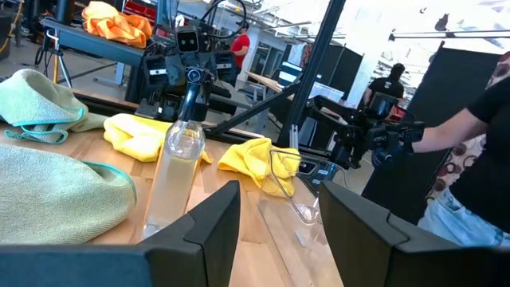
How distant is the pale sage microfiber towel located at 68,196 from the gripper fingertips? (Unit: m) No need to be exact. Reply in plain English.
=> Looks like 0.32m.
